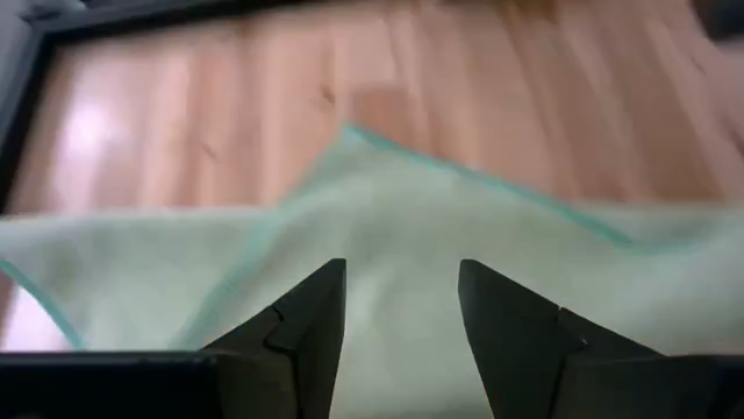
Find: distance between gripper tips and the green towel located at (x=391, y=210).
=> 0.098 meters
